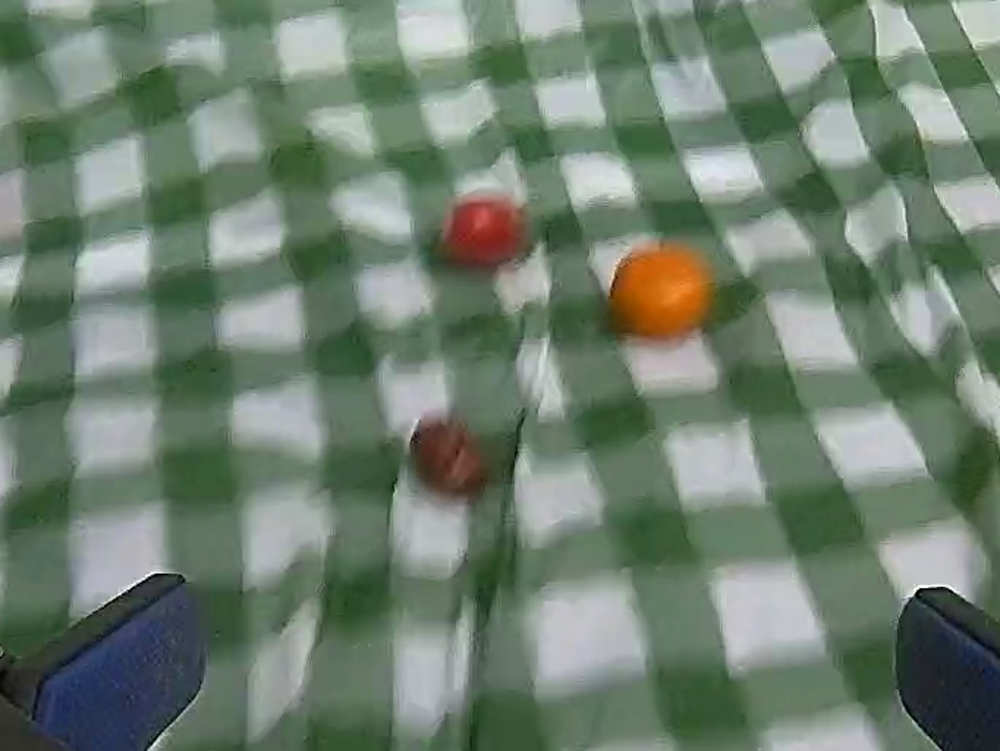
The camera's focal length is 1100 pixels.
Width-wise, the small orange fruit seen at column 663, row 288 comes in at 0.040 m.
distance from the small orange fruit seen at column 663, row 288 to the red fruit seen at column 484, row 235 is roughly 0.079 m
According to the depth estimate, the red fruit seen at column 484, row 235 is 0.443 m from the camera.
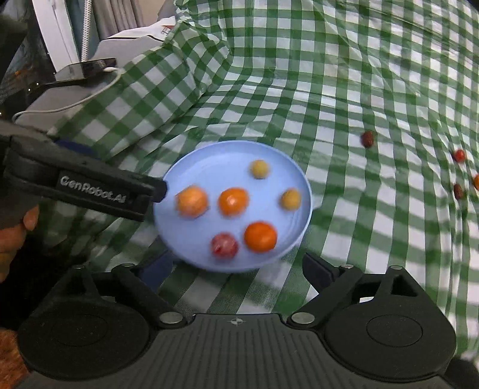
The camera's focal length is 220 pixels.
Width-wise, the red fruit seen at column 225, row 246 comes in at 0.030 m.
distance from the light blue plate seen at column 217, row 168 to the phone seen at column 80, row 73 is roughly 0.299 m
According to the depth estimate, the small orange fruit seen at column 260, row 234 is 0.242 m from the camera.
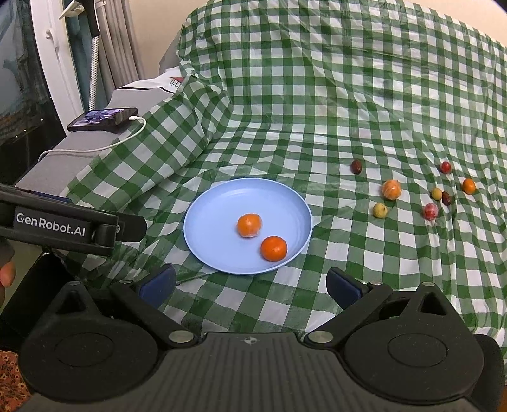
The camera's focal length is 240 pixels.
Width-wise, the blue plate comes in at 0.198 m.
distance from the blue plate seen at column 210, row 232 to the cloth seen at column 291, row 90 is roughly 0.474 m
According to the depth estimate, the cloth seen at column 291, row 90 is 0.603 m from the camera.
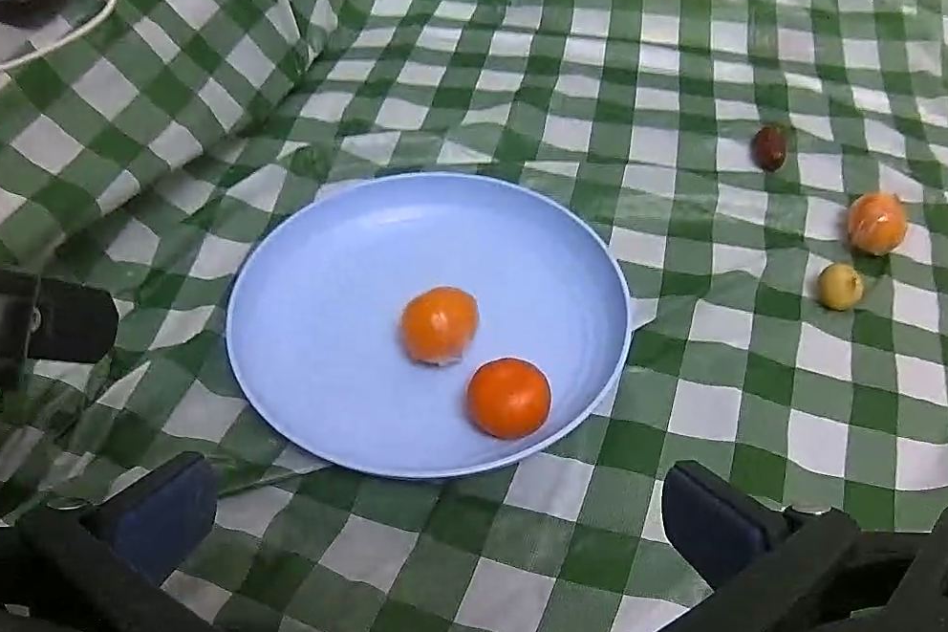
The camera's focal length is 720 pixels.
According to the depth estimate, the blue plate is 0.374 m from the camera.
